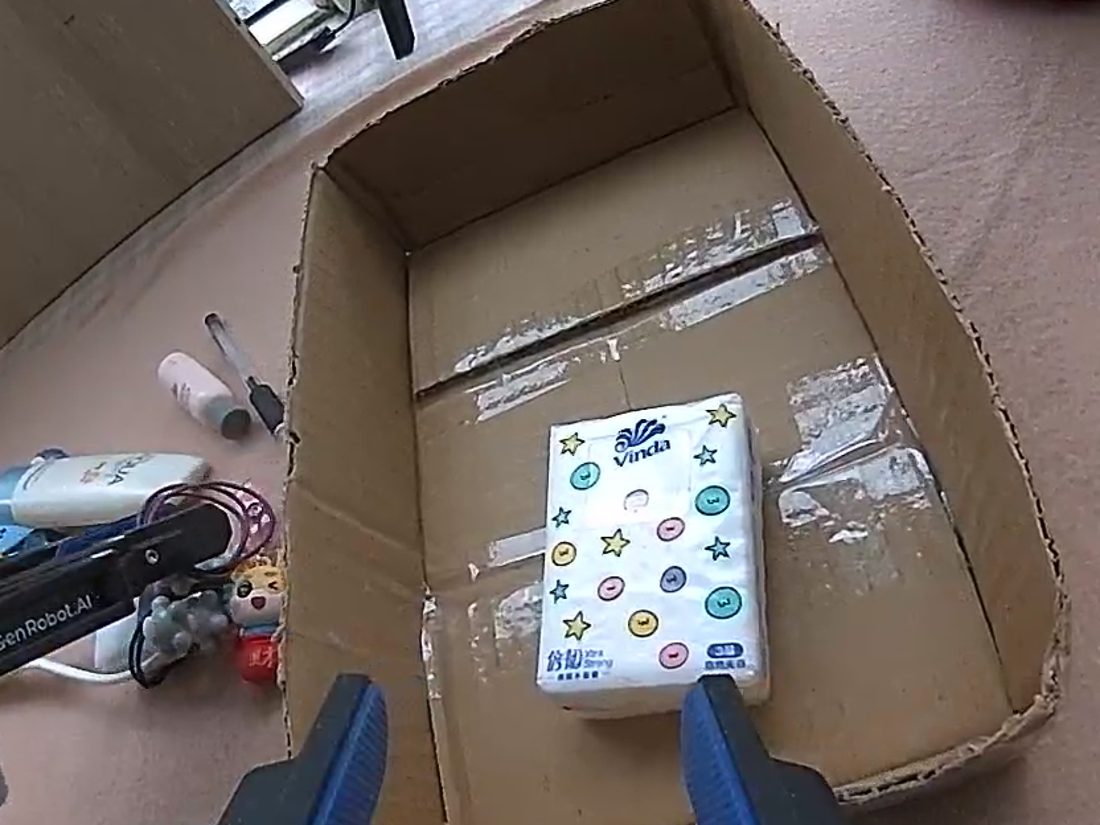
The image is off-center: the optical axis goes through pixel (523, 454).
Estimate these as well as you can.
Input: In millimetres, what is the displacement from the camera's optical center to the small dragon toy? Use the axes x right, y up, z backward.
Output: -96, -46, -277
Input: in camera coordinates (x right, y up, z backward), what is the position of the tissue pack? use millimetres.
Output: 29, -16, -189
